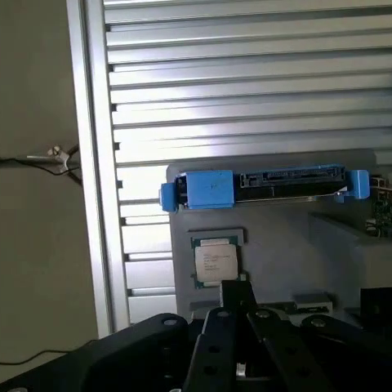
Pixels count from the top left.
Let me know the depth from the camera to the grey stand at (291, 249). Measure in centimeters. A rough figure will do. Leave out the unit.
33
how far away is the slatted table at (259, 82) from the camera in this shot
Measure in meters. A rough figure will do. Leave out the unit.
0.32
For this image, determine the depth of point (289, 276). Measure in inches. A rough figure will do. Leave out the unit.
13
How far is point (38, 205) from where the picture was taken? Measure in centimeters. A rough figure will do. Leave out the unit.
119
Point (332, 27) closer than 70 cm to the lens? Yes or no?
yes
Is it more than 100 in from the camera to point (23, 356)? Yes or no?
no
